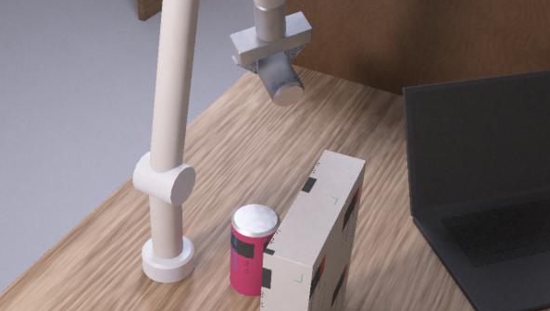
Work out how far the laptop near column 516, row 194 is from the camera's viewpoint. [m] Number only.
1.20
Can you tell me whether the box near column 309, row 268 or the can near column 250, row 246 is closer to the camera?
box
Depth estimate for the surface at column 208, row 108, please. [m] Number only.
1.39
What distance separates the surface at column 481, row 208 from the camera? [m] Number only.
1.17
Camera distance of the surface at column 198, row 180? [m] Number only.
1.21
